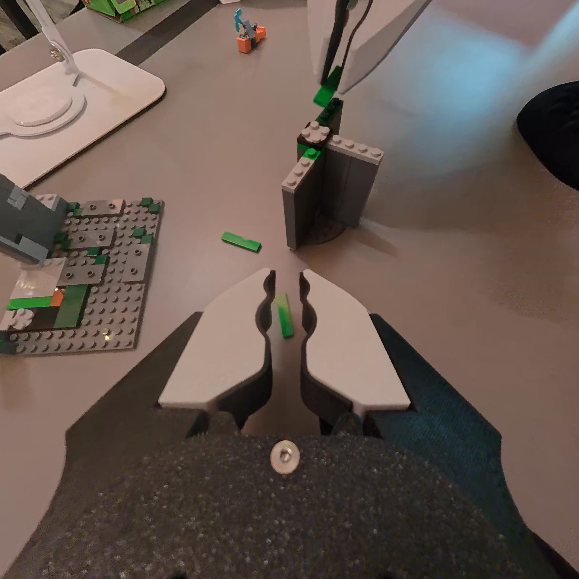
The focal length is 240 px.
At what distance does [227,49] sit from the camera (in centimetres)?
30.7

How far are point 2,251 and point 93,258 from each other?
4.9 cm

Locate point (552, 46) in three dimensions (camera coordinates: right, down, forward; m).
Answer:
(0.300, -0.277, 0.277)

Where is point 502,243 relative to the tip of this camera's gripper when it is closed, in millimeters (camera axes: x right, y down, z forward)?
(162, -25, 40)

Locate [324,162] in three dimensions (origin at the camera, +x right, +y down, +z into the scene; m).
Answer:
(0.022, -0.080, 0.153)

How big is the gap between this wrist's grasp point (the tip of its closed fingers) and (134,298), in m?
0.114

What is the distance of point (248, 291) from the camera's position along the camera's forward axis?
0.106 m

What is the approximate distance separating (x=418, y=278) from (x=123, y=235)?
23.1cm

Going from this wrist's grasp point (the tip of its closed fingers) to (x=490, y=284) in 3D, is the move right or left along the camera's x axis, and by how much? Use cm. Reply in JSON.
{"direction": "right", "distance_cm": 14.3}

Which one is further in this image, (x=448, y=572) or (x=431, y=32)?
(x=431, y=32)

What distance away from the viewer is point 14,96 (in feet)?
0.915

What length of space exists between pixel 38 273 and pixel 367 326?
239mm

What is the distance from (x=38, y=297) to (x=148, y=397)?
0.605ft

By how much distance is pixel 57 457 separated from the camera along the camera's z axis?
14.1cm

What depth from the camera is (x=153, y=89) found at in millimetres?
274

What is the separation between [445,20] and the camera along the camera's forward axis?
0.310m

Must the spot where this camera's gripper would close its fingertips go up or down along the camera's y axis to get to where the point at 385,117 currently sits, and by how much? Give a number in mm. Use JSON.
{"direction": "up", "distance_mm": 164}

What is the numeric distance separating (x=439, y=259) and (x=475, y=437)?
15.3 centimetres

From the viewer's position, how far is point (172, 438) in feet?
0.180

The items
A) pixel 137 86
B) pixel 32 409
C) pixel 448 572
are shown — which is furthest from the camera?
pixel 137 86

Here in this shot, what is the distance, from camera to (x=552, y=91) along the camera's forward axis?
221 millimetres

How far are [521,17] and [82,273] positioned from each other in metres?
0.568

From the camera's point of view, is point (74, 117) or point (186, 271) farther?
point (74, 117)

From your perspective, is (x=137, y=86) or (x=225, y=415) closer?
(x=225, y=415)

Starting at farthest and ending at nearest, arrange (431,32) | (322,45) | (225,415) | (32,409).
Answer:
(431,32), (32,409), (322,45), (225,415)

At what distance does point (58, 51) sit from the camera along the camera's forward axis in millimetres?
273

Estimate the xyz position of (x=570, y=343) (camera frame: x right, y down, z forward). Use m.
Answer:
(0.178, 0.034, 0.154)
